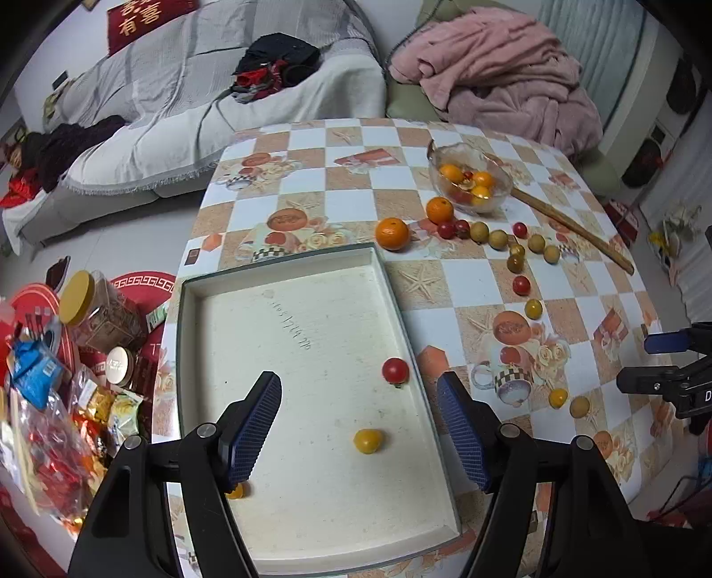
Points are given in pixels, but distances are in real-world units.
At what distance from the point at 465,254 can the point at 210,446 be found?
32.2 cm

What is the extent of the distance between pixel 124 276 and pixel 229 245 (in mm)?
480

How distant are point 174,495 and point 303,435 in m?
0.160

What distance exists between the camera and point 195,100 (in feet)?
2.645

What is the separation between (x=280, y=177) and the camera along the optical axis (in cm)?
37.5

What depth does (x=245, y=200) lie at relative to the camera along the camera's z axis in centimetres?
34.9

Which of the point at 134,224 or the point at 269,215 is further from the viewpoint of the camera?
the point at 134,224

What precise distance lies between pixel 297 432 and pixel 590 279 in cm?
44.7

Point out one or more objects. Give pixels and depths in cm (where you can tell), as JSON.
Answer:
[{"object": "red cherry tomato", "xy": [394, 370], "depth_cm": 22.7}, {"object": "glass bowl", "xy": [470, 178]}, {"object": "white tray", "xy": [311, 320], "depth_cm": 26.5}, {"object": "long wooden stick", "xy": [574, 228], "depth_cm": 34.7}]

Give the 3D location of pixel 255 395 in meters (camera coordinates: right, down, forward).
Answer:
(-0.036, 0.032, 0.088)

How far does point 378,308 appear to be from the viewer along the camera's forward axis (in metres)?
0.275

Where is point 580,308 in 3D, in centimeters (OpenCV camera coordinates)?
(30.3, 0.6, 28.6)

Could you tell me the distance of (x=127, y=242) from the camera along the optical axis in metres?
1.012

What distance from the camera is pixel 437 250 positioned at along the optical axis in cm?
31.7

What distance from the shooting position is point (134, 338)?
40.9cm

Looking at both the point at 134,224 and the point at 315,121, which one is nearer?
the point at 315,121

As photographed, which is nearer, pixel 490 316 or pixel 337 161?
pixel 490 316

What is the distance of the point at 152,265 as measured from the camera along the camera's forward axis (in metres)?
0.960
